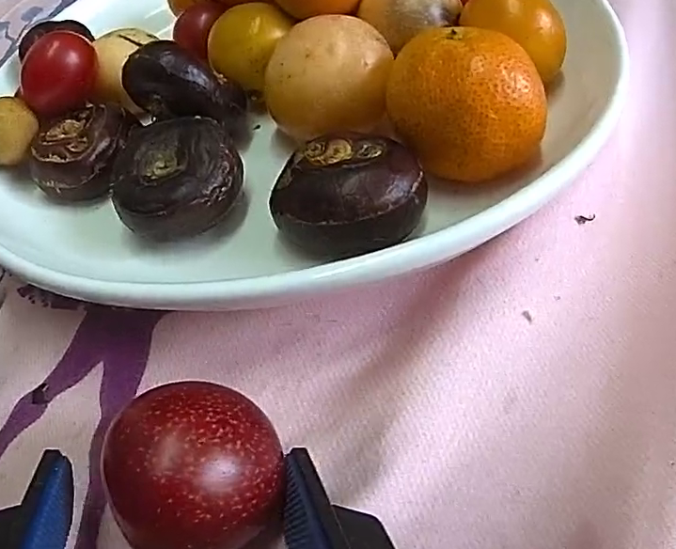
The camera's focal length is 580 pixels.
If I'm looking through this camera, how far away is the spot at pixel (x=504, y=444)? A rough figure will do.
Estimated at 5 inches.
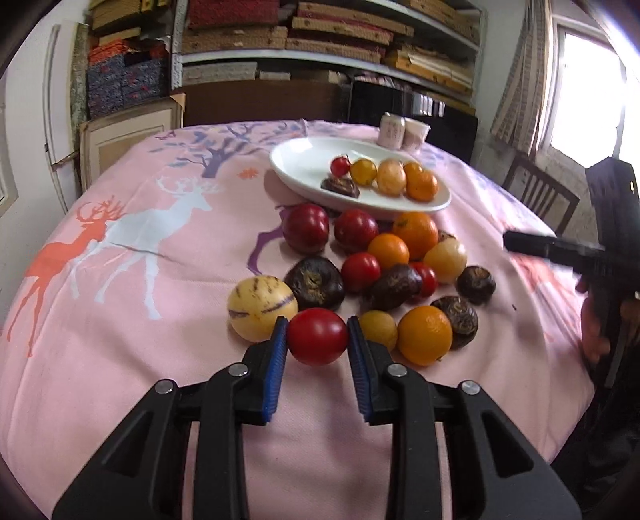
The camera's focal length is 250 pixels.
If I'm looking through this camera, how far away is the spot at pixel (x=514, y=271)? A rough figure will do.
Estimated at 8 inches.
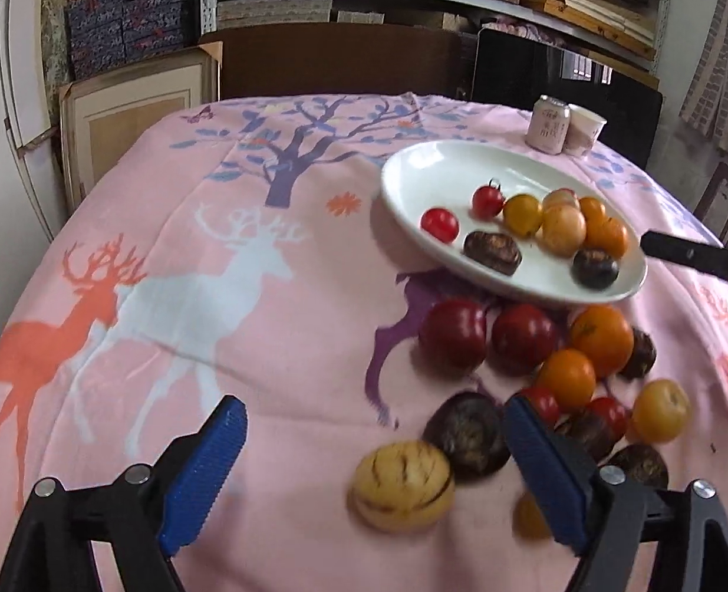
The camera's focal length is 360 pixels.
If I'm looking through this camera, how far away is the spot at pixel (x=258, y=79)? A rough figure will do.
Estimated at 40 inches.
